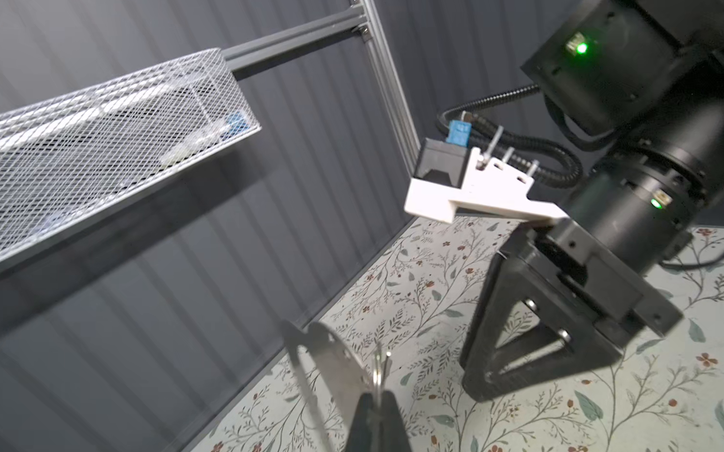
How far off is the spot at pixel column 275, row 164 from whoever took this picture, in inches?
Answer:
24.5 inches.
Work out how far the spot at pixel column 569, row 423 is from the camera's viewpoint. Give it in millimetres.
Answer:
326 millimetres.
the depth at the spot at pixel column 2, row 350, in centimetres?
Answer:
41.4 centimetres.
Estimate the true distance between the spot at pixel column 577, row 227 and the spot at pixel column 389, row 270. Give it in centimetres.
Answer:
55.0 centimetres.
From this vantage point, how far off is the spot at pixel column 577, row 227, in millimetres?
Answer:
147 millimetres.
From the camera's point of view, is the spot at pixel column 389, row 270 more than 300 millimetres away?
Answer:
Yes.
